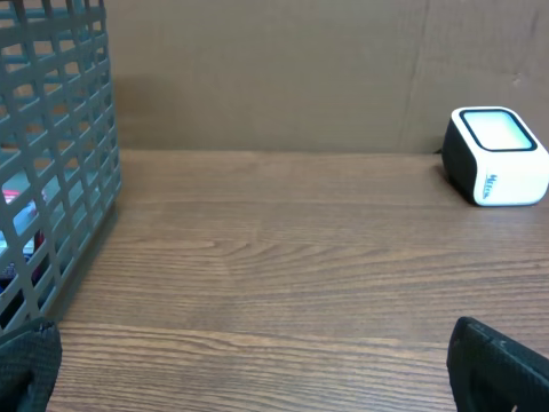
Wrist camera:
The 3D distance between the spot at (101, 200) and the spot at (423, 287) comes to 32 cm.
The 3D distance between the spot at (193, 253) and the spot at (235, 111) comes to 30 cm.
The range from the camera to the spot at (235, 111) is 61 cm.
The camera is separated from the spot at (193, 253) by 39 cm.
